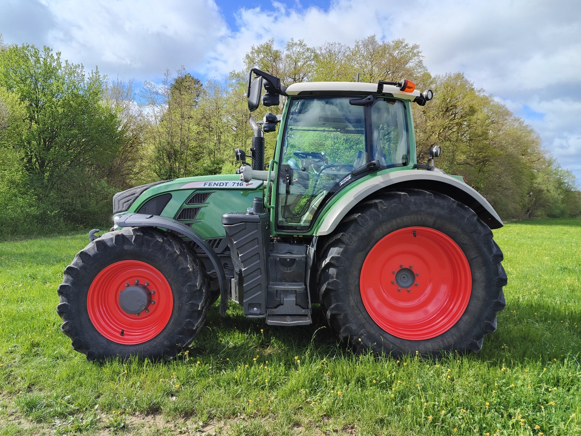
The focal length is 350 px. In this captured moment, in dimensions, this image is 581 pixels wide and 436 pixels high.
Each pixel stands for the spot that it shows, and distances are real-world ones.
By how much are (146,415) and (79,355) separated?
1157 mm

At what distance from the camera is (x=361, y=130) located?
126 inches

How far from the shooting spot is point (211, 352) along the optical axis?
3.17 m

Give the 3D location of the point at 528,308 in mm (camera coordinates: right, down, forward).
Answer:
(2973, 1125, 4398)

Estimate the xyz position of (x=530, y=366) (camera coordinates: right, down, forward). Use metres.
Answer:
(1.90, 1.17, 2.78)

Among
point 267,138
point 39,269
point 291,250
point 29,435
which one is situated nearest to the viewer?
point 29,435

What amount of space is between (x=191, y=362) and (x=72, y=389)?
2.82ft

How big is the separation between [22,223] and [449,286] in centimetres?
1845

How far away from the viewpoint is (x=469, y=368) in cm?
273

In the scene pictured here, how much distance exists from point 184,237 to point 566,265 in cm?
804

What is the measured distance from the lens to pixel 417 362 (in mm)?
2765

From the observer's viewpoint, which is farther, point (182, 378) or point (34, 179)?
point (34, 179)

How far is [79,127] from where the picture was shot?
1824 centimetres

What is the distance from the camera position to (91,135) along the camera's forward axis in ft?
61.1

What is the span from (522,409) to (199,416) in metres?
2.14

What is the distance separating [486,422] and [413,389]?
1.55 ft

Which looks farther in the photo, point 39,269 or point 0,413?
point 39,269

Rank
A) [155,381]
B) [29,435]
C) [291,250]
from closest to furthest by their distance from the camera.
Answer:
[29,435]
[155,381]
[291,250]

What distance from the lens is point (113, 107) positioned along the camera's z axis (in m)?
22.5

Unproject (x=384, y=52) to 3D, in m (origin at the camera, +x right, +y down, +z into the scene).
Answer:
(5.17, -9.07, 19.30)

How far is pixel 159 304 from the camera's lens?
3.09 meters

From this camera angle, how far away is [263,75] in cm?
285

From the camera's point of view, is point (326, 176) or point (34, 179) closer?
point (326, 176)
